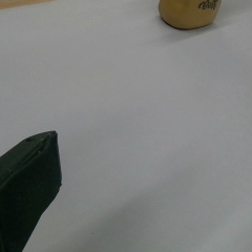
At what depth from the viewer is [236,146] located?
175mm

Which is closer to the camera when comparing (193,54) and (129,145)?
(129,145)

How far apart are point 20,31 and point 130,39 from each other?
0.14 m

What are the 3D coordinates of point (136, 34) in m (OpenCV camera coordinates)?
(0.013, -0.119, 0.295)

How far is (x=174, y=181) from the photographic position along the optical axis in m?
0.15

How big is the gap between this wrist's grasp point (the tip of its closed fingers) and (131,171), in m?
0.06

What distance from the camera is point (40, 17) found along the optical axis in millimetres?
318

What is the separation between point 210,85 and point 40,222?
19.0 centimetres

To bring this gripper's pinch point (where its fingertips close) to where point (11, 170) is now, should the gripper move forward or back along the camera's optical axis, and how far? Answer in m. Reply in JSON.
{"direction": "back", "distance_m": 0.044}

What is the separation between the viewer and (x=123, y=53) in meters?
0.26

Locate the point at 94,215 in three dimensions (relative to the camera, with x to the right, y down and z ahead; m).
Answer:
(-0.019, 0.054, 0.139)

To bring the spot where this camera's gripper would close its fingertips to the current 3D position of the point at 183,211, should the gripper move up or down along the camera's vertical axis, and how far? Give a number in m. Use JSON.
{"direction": "down", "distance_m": 0.046}

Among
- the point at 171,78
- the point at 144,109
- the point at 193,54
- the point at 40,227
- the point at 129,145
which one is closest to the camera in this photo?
the point at 40,227

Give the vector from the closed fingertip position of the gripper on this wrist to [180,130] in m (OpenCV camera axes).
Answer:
(0.027, -0.004, 0.073)

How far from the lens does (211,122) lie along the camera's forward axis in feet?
0.63

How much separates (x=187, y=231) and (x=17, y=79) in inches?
7.88

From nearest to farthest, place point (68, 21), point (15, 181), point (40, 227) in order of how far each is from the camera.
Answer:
1. point (15, 181)
2. point (40, 227)
3. point (68, 21)

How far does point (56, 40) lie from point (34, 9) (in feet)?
0.32

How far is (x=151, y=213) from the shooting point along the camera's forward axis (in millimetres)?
140

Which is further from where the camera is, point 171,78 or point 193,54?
point 193,54

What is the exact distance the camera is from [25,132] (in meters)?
0.18

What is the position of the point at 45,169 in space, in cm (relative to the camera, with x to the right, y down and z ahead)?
(-2.9, 1.6, 8.4)

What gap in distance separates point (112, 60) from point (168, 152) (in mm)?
132

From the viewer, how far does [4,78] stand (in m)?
0.23

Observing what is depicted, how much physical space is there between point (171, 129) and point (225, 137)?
0.145ft

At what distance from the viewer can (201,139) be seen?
18.0 cm

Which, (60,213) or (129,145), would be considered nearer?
(60,213)
